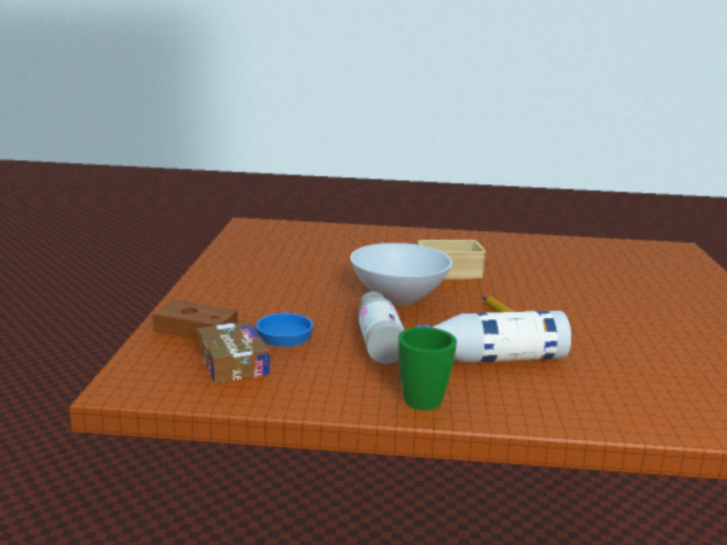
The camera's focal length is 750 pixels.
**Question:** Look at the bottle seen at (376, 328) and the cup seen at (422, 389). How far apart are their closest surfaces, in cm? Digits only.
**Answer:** 5.3

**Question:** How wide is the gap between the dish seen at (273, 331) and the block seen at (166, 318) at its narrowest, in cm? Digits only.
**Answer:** 2.4

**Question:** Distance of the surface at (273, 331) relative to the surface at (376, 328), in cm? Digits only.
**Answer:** 13.5

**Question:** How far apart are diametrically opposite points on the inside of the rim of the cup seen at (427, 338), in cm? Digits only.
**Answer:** 4.5

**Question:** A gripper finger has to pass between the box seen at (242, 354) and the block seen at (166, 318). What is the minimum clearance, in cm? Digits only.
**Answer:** 1.3

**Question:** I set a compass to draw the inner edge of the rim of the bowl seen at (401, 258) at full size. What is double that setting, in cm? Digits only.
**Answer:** 12.2

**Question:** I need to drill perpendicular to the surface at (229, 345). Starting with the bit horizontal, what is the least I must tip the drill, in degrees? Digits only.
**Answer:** 90

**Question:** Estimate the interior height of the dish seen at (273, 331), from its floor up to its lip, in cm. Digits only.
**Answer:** 1.0

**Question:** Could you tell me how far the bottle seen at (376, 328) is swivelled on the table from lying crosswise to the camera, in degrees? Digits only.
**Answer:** 83

